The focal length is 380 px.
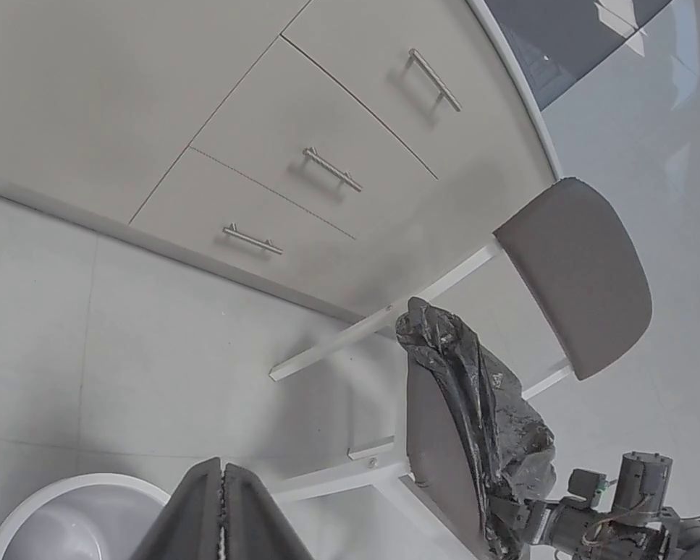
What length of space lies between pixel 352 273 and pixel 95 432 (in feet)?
2.298

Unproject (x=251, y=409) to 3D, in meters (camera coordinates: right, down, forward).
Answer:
(-0.209, 0.296, 0.800)

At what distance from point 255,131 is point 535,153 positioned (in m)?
0.607

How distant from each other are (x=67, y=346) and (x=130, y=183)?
31.0 centimetres

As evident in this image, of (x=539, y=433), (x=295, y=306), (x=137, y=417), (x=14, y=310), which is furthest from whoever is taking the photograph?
(x=295, y=306)

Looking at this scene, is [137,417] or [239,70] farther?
[137,417]

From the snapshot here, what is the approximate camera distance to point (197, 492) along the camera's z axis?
67mm

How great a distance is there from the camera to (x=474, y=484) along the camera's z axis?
437 millimetres

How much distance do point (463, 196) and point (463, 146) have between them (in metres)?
0.150

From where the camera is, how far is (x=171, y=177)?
56.4 cm

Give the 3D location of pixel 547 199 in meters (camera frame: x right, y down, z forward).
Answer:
(0.330, -0.126, 0.611)

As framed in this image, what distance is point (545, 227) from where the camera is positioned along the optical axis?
0.625 meters

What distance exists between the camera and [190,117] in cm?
48.9

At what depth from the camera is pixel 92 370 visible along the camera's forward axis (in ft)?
1.725

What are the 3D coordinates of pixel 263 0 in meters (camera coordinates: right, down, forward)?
(-0.083, -0.349, 0.391)

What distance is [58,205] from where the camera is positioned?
1.821 ft

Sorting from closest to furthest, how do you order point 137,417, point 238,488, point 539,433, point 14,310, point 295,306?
point 238,488 → point 14,310 → point 137,417 → point 539,433 → point 295,306

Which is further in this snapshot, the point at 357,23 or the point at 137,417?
the point at 137,417

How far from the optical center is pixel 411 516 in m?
0.474

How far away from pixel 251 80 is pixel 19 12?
324 mm

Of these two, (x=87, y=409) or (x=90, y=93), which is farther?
(x=87, y=409)

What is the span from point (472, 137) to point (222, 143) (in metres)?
0.463

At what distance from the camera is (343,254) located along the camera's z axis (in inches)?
35.42
